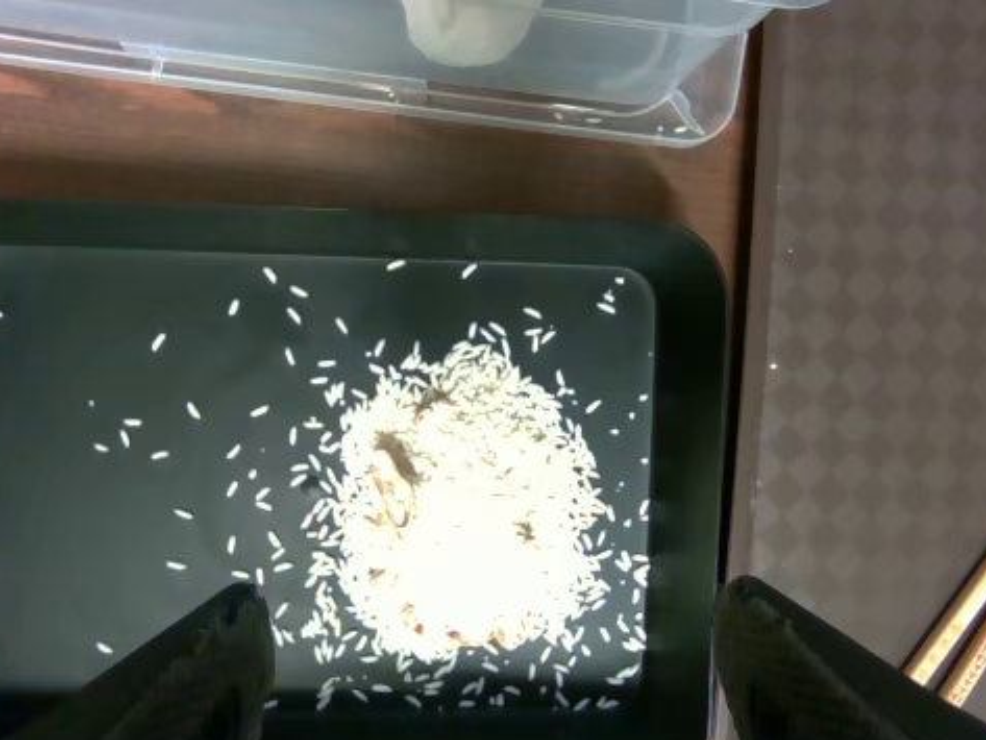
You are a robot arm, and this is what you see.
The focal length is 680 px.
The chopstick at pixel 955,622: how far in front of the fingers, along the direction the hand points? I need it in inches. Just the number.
4.7
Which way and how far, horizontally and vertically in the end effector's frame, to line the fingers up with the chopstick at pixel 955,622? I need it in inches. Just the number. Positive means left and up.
(-7.1, -5.0)
